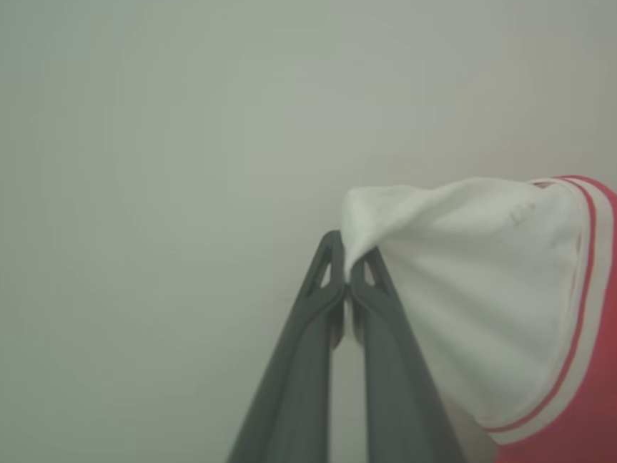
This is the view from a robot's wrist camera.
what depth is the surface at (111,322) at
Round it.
36 cm from the camera.
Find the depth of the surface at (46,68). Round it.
Somewhere near 29 cm.
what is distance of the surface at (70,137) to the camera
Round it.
Approximately 30 cm.
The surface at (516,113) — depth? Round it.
Looks like 26 cm.
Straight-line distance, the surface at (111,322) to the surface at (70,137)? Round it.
Approximately 17 cm.
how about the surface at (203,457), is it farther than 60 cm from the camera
nope
